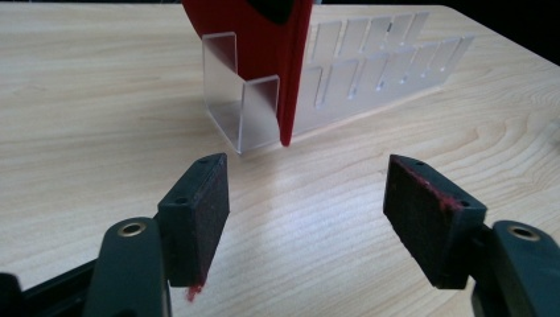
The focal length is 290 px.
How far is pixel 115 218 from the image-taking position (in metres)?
0.20

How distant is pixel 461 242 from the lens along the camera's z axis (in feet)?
0.23

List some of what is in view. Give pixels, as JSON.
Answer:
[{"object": "clear rack", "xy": [342, 73]}]
